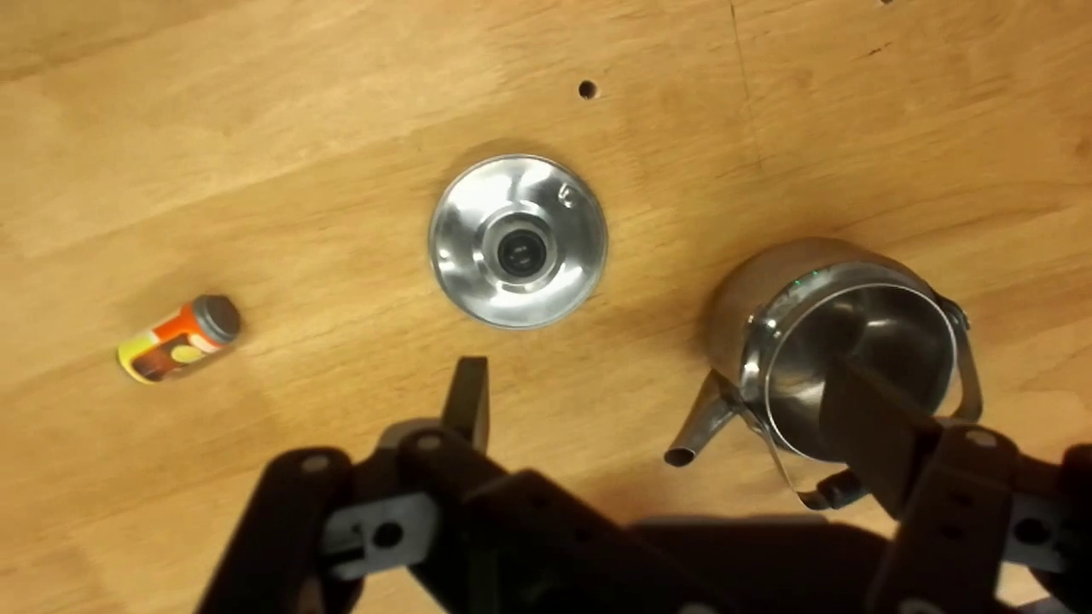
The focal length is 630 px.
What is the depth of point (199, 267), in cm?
33.3
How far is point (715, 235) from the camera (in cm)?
35.2
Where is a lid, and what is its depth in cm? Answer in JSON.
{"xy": [479, 282], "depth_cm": 33.4}
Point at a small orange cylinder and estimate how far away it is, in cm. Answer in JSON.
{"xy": [179, 338], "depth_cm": 31.6}
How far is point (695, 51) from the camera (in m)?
0.319
